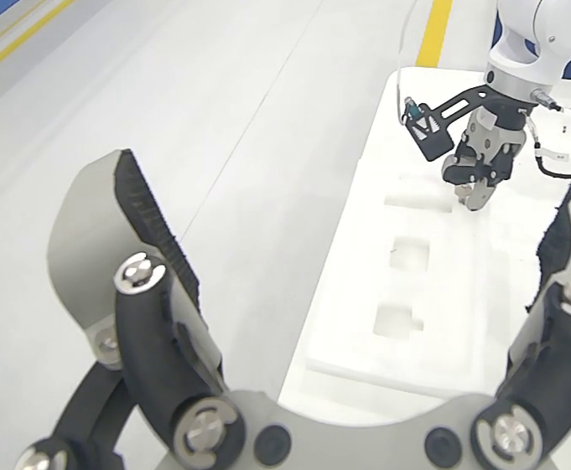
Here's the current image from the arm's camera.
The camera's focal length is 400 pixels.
what's the real distance the spot at <477, 331> to the spot at <443, 2>
In cm, please. Number only.
Answer:
196.2
I wonder if the spot at <443, 2> is further away from the camera than the spot at <547, 63>. (yes/no)
Answer:
Yes
Can you tell how far the spot at <532, 86> is from the camera? In cm, please. Number only.
Answer:
35.6
How far is the spot at <145, 2> from where the picture was taken? In cm, please. Number only.
Answer:
243.0
